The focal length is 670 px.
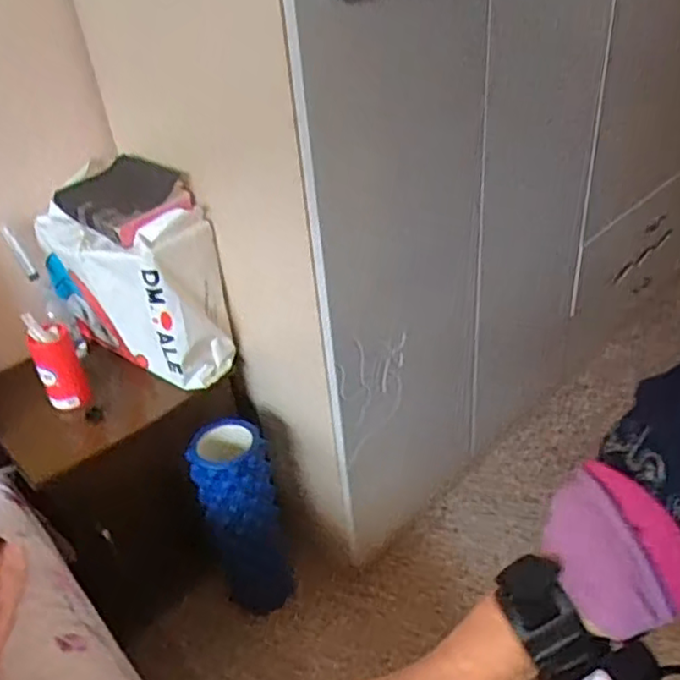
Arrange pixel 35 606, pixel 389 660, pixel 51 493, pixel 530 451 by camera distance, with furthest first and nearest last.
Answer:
pixel 530 451 → pixel 389 660 → pixel 51 493 → pixel 35 606

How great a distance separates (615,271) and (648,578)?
1.668m

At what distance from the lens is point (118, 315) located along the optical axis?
1104 millimetres

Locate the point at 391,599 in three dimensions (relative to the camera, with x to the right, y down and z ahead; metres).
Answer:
(0.102, 0.516, 1.341)

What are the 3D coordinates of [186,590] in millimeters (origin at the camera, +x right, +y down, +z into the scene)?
(-292, 478, 1283)

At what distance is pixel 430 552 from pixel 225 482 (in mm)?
521

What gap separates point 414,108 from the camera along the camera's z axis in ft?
3.367

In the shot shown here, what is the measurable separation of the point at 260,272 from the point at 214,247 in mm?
86

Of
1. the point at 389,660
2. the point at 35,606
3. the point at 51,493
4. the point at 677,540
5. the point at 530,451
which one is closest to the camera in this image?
the point at 677,540

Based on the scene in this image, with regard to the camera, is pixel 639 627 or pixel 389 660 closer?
pixel 639 627

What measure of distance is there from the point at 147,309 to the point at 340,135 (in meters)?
0.414

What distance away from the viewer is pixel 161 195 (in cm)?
109.8

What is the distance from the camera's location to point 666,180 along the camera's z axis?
1.748 metres

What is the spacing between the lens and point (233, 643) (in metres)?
1.303

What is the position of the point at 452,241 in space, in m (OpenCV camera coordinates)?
(0.227, -0.198, 1.354)

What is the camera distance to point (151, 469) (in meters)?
1.232

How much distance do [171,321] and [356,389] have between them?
0.323 meters

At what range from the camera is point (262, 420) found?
1.299 meters

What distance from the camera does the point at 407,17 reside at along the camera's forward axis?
0.840m

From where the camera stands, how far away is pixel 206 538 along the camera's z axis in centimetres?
130.3

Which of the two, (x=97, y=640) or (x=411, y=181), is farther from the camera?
(x=411, y=181)

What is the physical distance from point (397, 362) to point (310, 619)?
56.6 cm
